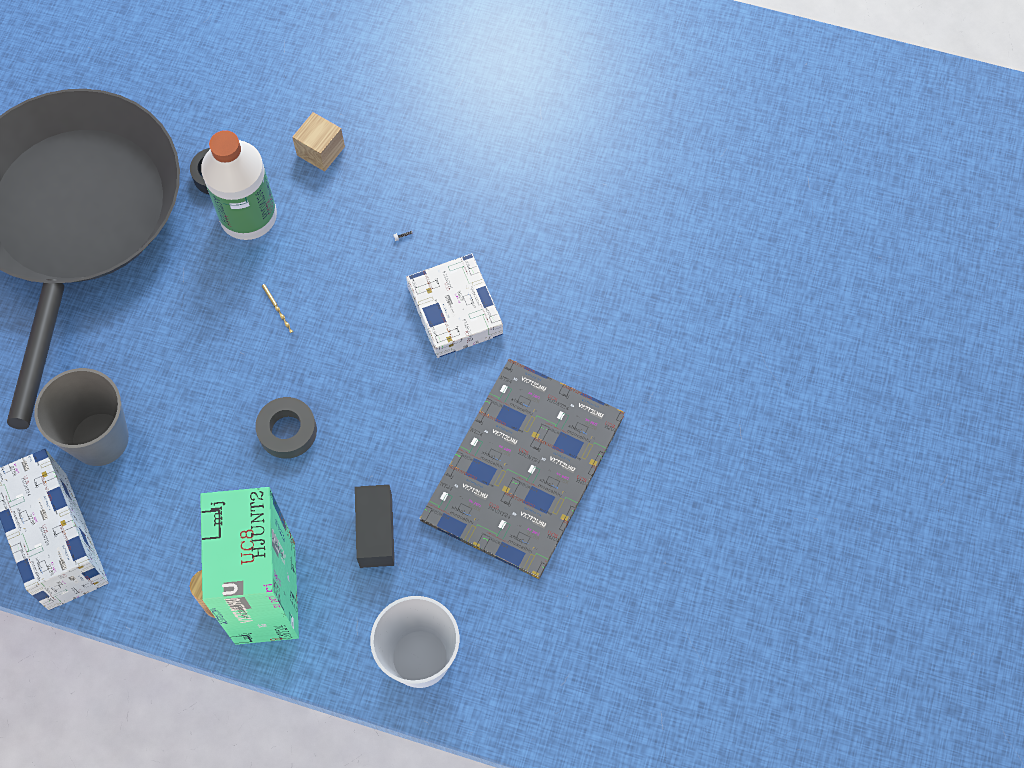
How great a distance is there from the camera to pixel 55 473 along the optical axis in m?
1.49

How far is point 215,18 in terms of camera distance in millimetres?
1789

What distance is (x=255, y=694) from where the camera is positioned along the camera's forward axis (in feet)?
7.30

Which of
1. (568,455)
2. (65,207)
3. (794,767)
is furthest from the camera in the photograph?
(65,207)

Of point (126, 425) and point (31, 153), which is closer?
point (126, 425)

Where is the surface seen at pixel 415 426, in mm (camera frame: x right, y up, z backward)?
(-99, -44, -1588)

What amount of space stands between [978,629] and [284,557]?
26.49 inches

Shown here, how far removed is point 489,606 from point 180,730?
87.1 cm

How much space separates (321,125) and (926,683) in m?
0.86

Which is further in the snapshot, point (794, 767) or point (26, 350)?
point (26, 350)

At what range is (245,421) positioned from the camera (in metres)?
1.59

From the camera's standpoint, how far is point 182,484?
156.6 cm

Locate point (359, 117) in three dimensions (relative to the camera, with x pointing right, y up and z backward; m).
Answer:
(-0.171, 0.299, -1.735)

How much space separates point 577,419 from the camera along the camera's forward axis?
1.58m

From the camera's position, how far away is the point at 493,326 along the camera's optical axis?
1602 millimetres

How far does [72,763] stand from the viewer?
7.179 feet

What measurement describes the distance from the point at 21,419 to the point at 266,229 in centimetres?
33.5

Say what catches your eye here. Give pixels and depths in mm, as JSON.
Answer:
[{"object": "bottle", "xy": [238, 186], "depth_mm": 1579}, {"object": "box", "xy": [47, 531], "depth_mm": 1467}]
